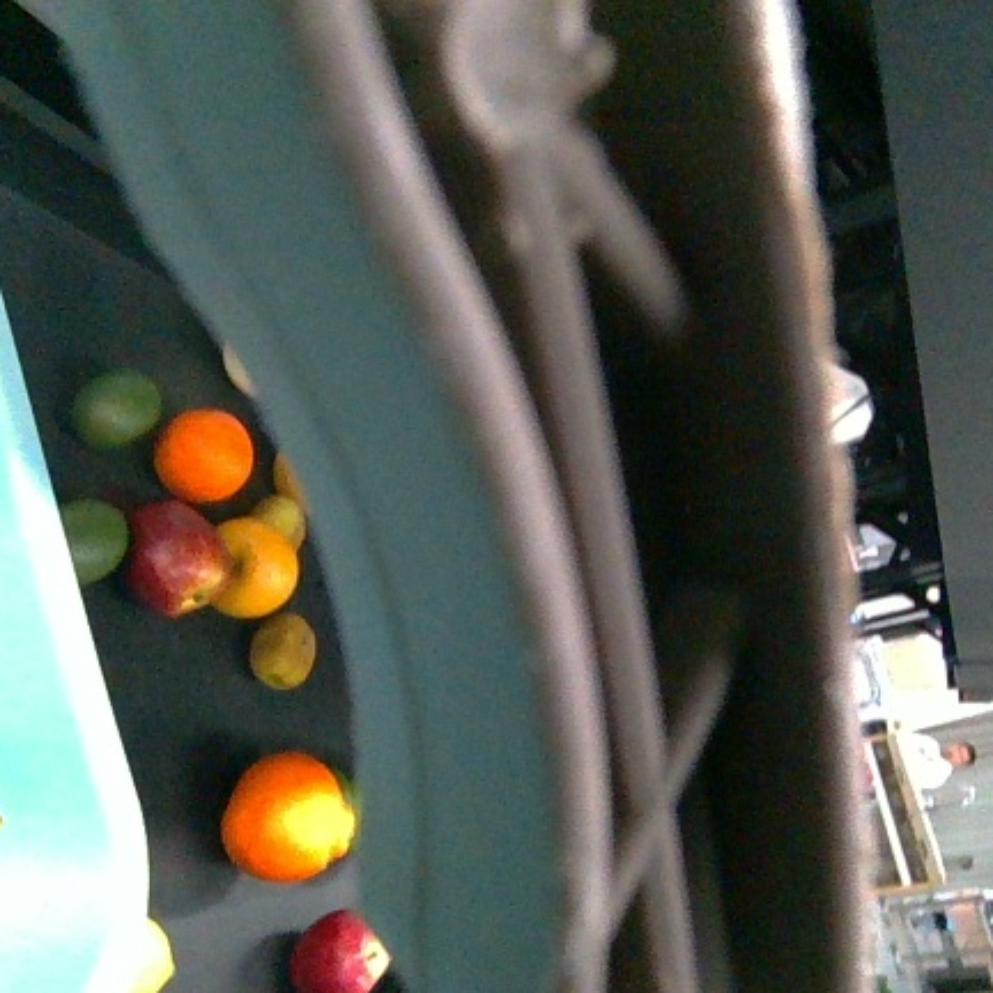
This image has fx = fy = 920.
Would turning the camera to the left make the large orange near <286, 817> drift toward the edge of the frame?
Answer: No.
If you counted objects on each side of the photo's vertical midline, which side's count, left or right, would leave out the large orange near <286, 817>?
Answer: Right.
